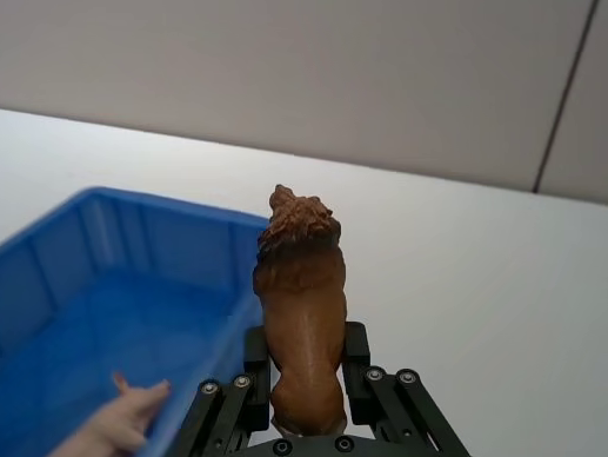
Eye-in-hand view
Point (396, 229) is at a depth of 17.2 inches.
Point (166, 77) is at a depth of 22.2 inches.
Point (244, 163) is at a depth of 21.3 inches.
